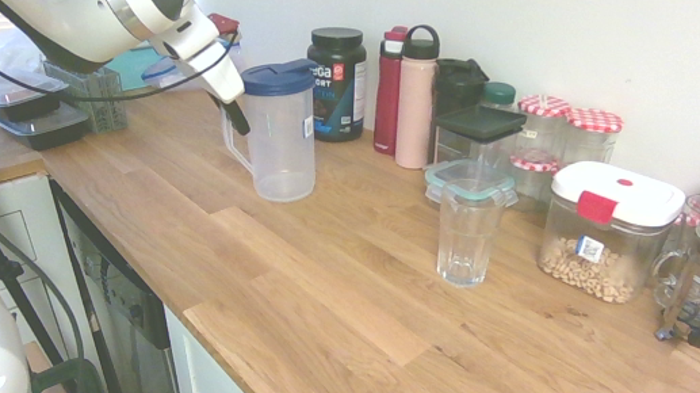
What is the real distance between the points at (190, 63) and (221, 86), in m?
0.049
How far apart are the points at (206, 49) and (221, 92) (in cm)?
5.9
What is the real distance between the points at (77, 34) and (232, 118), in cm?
27.4
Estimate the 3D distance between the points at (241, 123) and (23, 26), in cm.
34.7
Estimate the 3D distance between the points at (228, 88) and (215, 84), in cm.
1.8
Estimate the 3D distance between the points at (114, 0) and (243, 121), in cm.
29.3
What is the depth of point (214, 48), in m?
0.705
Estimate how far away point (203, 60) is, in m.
0.700
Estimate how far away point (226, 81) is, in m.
0.719
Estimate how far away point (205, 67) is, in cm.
70.1
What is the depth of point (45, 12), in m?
0.565
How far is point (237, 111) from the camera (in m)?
0.835
